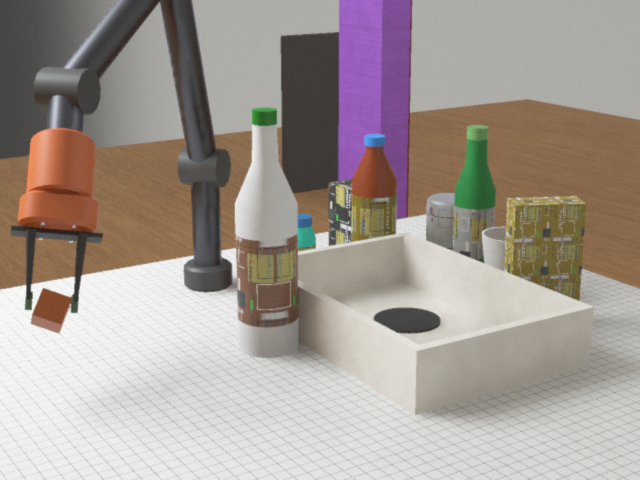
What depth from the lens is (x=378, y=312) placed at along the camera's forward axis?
1440 millimetres

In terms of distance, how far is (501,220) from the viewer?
14.623 ft

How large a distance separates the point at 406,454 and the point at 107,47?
608mm

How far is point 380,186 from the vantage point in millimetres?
1550

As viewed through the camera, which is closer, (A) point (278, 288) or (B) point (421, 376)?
(B) point (421, 376)

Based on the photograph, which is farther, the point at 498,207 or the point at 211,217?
the point at 498,207

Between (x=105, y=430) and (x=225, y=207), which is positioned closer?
(x=105, y=430)

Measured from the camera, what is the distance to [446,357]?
45.45 inches

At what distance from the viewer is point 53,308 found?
3.790 feet

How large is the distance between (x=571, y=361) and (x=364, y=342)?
253 millimetres

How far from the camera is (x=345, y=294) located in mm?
1523

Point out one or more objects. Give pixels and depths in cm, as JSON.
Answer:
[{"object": "box", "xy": [546, 242], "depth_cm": 137.1}]

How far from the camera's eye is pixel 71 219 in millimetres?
1187

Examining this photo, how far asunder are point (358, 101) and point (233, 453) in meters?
1.965

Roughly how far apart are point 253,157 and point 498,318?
395 millimetres

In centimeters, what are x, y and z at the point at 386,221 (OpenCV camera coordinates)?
(9.8, -2.7, 156.9)

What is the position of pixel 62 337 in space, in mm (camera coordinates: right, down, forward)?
(-333, 126, 1374)

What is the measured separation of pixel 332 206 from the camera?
166.8cm
